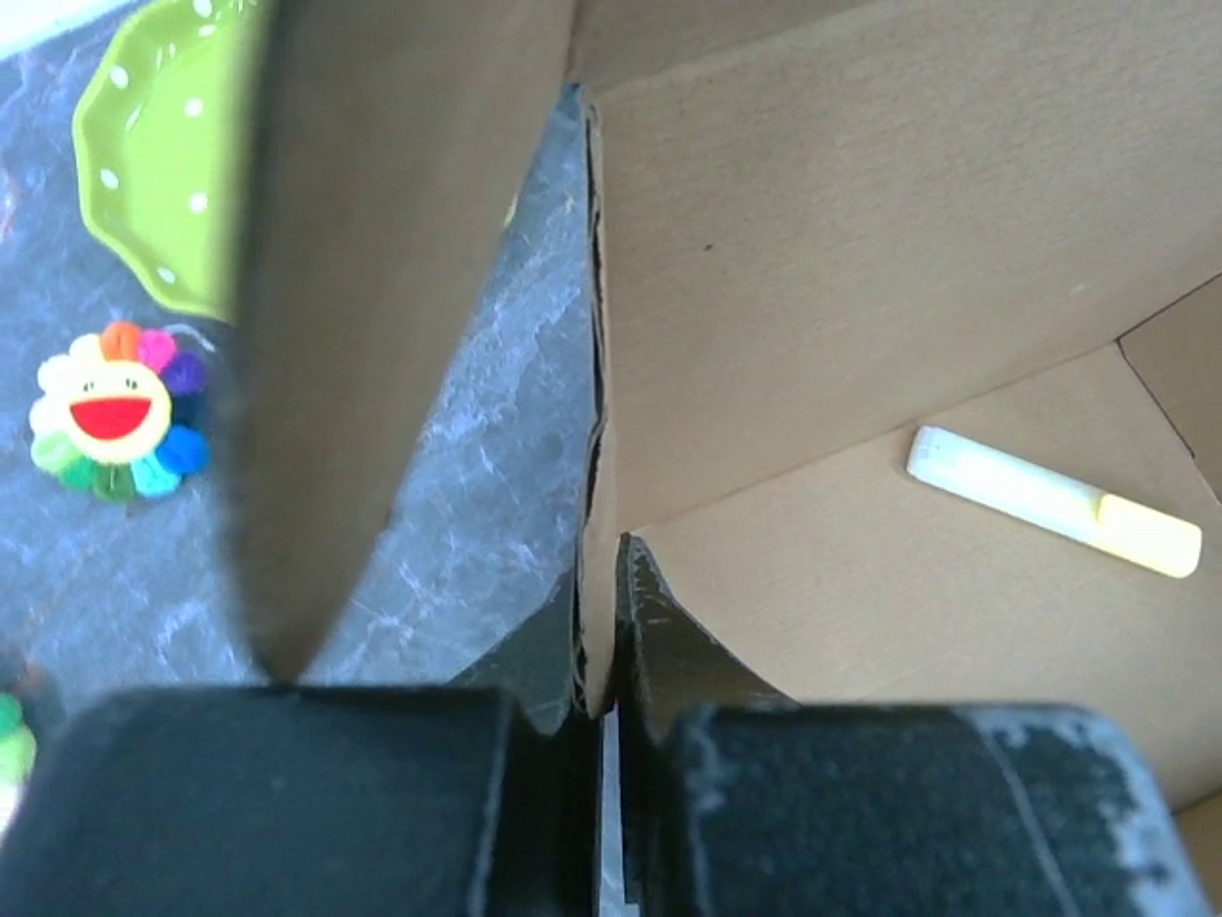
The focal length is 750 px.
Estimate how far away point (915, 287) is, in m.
0.20
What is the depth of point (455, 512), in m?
0.30
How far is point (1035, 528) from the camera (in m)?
0.31
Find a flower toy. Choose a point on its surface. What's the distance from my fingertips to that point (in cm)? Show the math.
Where the fingertips would meet: pixel (613, 554), depth ≈ 14.9 cm
Flower toy: pixel (111, 419), depth ≈ 28.6 cm
Ahead = object depth − fingertip depth = 28.6 − 14.9 = 13.7 cm
Right of the fingertips ≈ -19.5 cm
Down from the fingertips ≈ -3.5 cm
Straight-line distance = √(ahead² + right² + down²) = √(13.7² + (-19.5)² + (-3.5)²) = 24.1 cm
